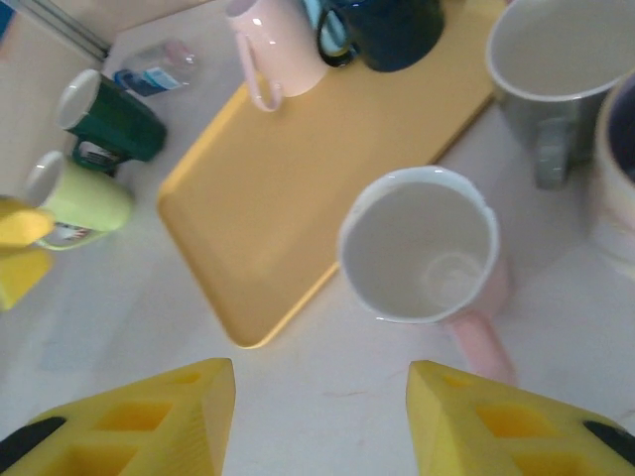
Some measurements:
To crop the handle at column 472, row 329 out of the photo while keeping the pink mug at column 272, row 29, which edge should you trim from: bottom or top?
Bottom.
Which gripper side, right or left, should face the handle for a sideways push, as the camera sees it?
Right.
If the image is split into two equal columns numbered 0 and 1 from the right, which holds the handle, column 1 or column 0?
Column 0.
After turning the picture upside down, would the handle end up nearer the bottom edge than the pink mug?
No.
